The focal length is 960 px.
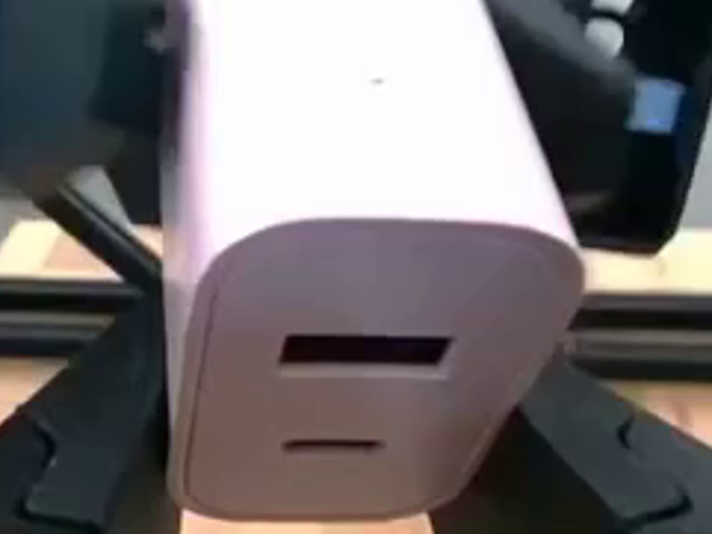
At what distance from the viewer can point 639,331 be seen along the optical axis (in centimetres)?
65.4

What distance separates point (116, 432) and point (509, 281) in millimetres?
30

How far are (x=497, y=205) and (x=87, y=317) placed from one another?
622 mm

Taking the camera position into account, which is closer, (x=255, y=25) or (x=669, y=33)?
(x=255, y=25)

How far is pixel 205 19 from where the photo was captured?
76mm

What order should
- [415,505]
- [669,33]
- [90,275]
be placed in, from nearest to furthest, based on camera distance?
[415,505]
[669,33]
[90,275]

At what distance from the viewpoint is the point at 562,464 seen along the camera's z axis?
0.07 metres

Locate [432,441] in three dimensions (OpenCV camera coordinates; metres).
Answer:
(0.006, 0.014, 0.083)

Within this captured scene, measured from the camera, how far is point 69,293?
2.185 ft

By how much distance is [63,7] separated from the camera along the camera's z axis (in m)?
0.09

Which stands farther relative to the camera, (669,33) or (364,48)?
(669,33)

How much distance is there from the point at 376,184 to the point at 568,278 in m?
0.02

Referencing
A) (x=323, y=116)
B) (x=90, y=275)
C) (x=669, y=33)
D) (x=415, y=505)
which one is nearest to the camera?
(x=323, y=116)

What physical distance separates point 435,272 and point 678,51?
0.444 ft

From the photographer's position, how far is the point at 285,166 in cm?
6.5

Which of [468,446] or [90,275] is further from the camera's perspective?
[90,275]

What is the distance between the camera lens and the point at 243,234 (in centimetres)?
6.2

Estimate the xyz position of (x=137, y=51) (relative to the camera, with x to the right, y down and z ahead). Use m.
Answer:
(-0.019, -0.019, 0.082)

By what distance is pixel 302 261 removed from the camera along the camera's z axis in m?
0.06

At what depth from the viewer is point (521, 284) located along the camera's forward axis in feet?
0.23

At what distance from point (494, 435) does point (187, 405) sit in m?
0.03

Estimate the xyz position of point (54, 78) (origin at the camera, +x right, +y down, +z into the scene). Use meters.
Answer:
(-0.030, -0.019, 0.090)
